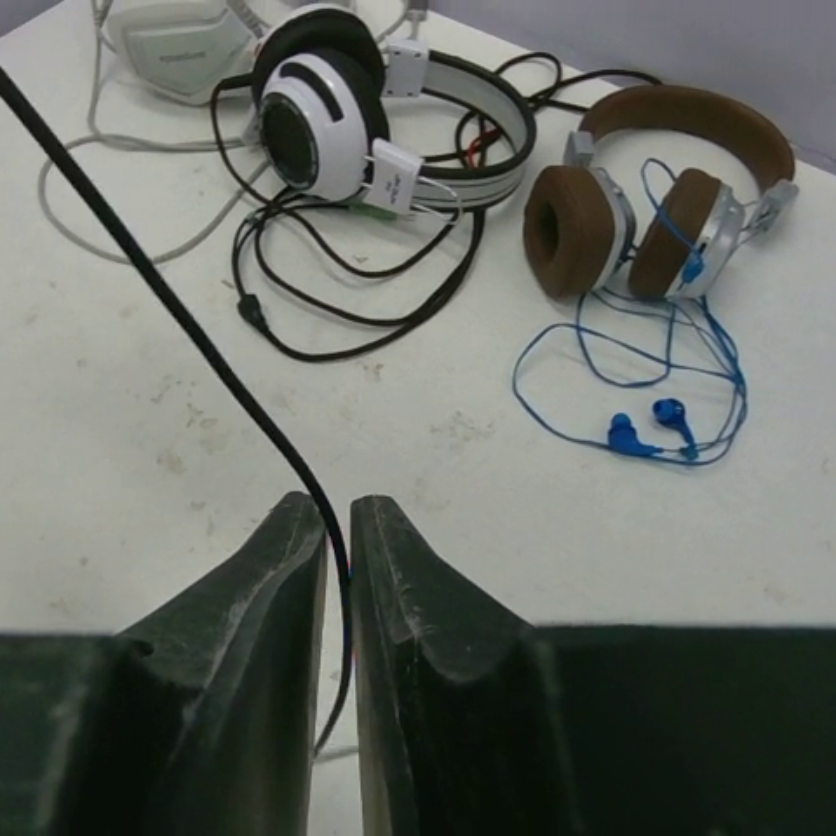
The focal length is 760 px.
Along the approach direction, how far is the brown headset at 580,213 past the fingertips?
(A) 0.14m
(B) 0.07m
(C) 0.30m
C

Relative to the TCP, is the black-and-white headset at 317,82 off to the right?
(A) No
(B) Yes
A

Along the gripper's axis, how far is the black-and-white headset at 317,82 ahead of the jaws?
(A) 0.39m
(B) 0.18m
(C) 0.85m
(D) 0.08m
A

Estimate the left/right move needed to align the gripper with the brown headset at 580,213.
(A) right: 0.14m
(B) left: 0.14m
A

